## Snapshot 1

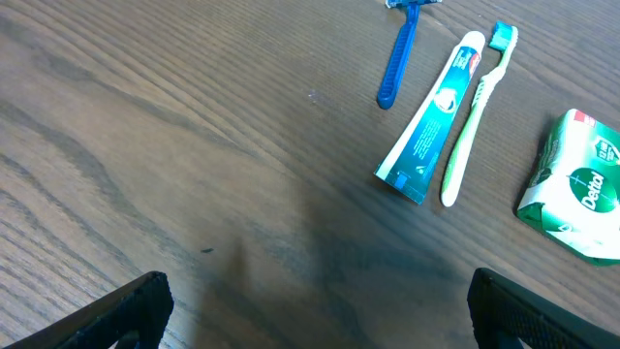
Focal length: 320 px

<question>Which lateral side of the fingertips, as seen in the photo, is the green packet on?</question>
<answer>right</answer>
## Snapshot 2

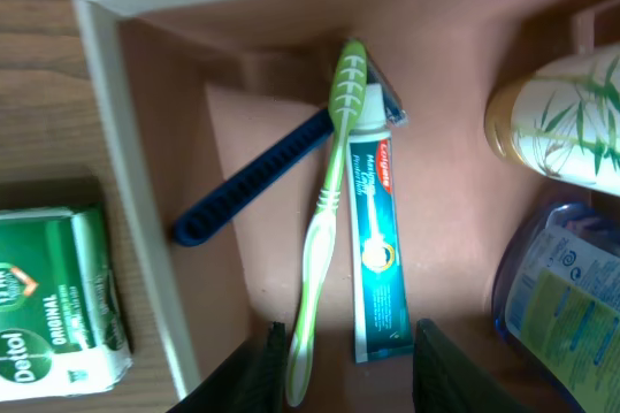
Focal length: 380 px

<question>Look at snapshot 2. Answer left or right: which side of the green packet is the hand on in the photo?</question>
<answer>right</answer>
